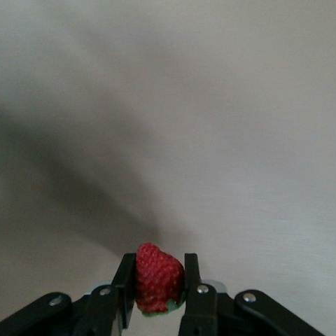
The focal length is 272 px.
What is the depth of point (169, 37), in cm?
19.7
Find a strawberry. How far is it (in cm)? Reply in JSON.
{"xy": [157, 278], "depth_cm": 13.7}
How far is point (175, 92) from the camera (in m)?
0.196
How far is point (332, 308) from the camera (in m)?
0.198
